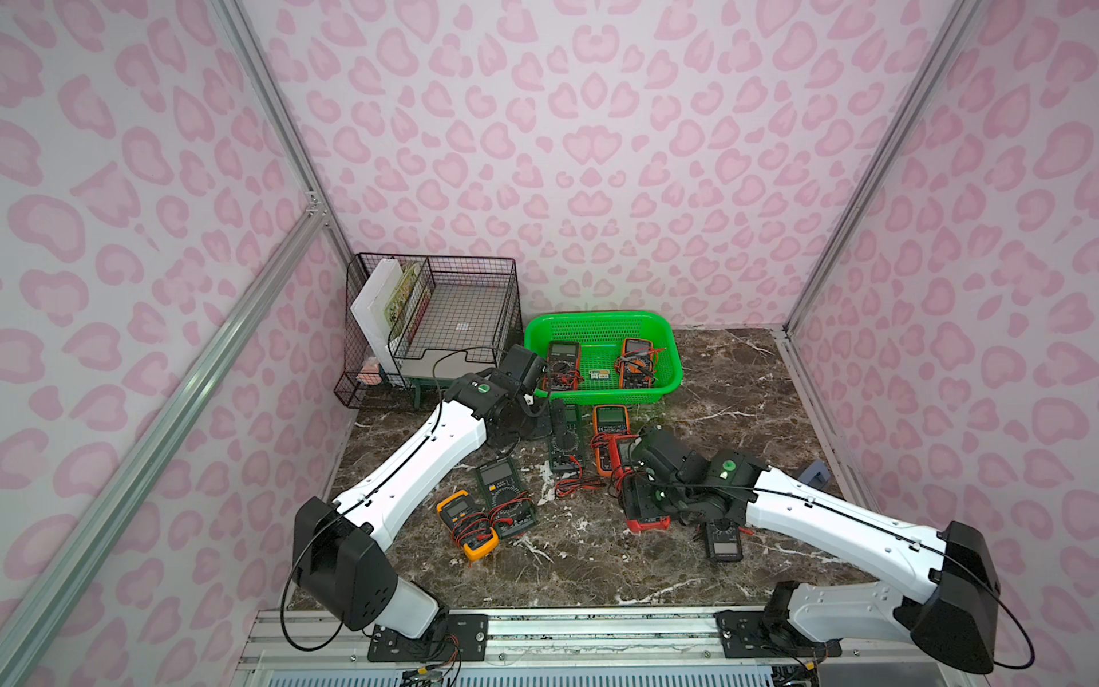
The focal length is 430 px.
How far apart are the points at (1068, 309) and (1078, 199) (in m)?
0.149
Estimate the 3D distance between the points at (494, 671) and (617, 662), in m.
0.207
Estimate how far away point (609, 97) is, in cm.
82.7
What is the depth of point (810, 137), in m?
0.875
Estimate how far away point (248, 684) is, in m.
0.717
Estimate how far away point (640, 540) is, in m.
0.862
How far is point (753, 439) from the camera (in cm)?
100.6
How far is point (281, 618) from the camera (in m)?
0.391
